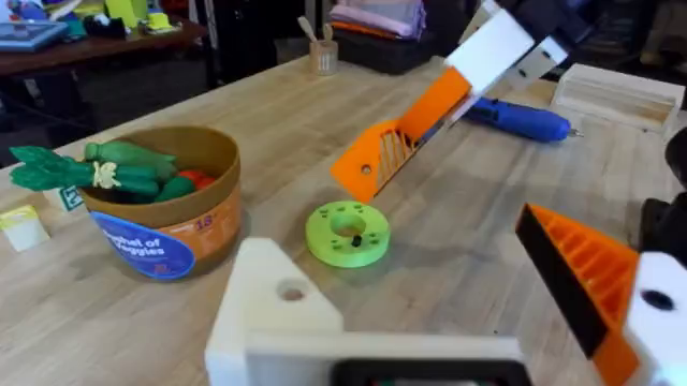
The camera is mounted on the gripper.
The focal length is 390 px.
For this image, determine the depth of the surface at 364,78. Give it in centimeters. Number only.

82.7

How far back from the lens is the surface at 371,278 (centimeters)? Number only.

37.9

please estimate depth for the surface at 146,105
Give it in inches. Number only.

106.0

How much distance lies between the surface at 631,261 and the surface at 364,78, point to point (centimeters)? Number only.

75.4

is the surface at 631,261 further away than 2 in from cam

yes

